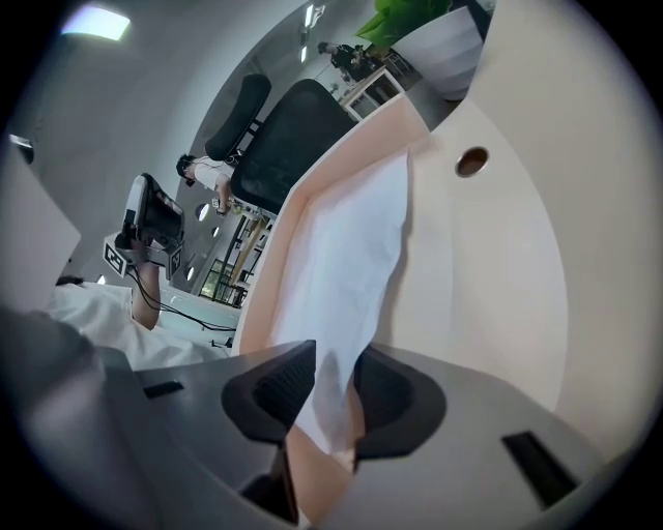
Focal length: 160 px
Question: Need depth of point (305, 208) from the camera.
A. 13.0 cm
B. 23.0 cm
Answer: B

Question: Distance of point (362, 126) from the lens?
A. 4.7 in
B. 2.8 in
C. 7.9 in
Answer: A

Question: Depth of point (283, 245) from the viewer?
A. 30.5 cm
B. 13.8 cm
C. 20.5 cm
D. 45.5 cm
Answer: C

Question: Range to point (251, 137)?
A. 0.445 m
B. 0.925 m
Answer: A

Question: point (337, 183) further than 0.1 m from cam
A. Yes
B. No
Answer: A

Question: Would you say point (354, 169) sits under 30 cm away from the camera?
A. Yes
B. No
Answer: A

